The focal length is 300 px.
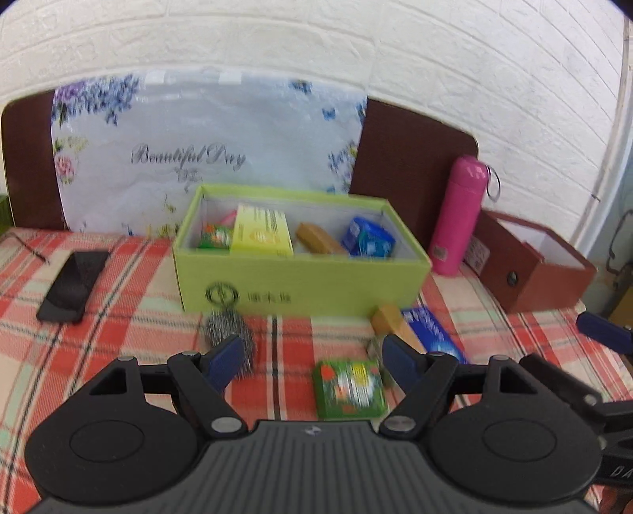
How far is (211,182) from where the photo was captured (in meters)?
0.397

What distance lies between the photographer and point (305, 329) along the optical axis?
330mm

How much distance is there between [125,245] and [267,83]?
31.5cm

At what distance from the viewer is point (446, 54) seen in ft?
1.093

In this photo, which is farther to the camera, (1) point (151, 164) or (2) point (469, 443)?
(1) point (151, 164)

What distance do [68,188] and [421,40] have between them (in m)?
0.606

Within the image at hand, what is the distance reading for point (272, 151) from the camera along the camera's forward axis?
383 mm

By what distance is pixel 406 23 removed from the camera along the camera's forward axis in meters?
0.303

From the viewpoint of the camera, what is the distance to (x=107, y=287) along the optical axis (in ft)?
1.020

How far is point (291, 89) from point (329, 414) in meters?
0.379

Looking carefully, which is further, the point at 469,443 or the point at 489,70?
the point at 489,70

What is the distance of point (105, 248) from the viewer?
0.366m

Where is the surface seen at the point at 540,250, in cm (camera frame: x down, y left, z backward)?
(-4.2, -57.1, -57.3)

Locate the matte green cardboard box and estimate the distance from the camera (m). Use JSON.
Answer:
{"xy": [301, 277], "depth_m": 0.301}

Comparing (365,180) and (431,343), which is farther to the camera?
(365,180)

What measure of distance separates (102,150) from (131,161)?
0.056 meters

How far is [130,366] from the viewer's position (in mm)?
82

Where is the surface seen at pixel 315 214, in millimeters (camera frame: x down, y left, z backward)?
(-79, -5, -433)
